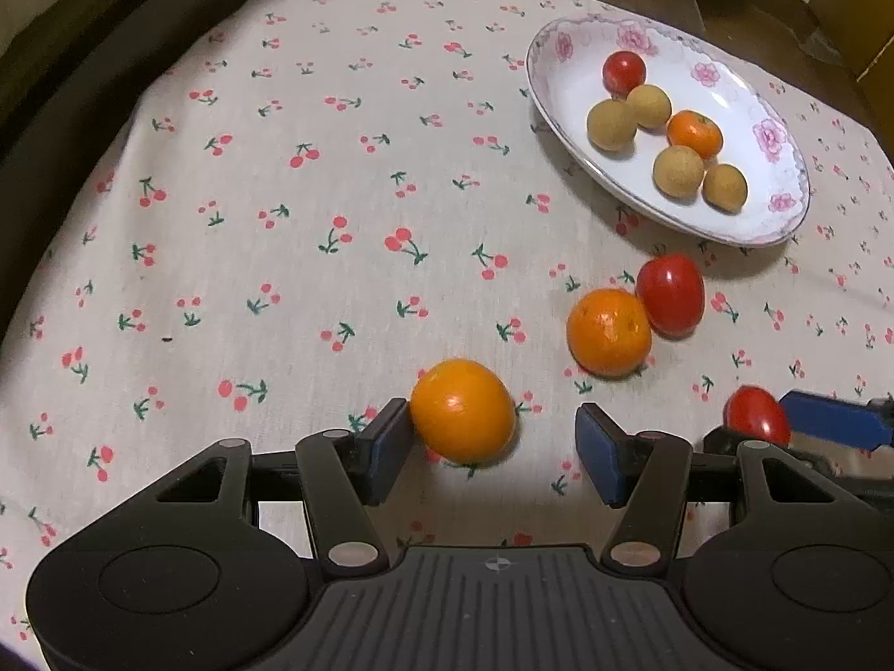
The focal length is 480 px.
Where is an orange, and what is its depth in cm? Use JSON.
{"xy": [461, 406], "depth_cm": 14.4}
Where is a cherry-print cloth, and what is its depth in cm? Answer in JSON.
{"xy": [343, 200], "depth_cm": 20.3}
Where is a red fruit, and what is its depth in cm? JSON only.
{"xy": [670, 284], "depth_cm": 19.5}
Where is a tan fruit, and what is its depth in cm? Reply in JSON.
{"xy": [678, 171], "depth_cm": 22.6}
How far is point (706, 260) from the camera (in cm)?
23.9
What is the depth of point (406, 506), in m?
0.158
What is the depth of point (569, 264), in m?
0.218
